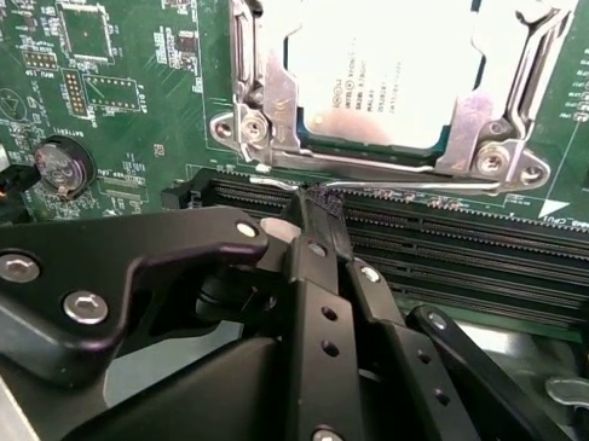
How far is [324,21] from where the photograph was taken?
12.3 centimetres

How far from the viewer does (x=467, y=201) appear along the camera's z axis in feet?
0.487

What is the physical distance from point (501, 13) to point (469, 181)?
0.153 feet

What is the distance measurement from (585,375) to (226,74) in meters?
0.153

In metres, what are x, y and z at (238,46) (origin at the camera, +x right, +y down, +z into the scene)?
(-0.015, -0.048, 0.134)

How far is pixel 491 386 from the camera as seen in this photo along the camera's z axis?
9.9 centimetres

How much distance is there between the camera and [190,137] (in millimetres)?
161

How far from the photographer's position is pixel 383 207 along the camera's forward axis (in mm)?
154

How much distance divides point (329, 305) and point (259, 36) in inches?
3.00

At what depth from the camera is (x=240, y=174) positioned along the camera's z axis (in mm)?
164

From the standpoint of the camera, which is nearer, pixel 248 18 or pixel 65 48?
pixel 248 18

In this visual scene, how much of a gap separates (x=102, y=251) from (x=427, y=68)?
9.0 centimetres

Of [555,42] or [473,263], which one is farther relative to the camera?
[473,263]

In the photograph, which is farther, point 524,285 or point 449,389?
point 524,285

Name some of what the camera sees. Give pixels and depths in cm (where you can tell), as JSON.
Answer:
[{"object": "cpu cover", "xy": [263, 90], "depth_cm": 14.0}, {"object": "thin wire locking lever", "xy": [423, 183]}]

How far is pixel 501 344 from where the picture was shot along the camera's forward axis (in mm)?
170

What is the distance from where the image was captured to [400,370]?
0.292 feet

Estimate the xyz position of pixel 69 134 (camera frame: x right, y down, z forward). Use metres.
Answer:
(-0.083, -0.032, 0.174)
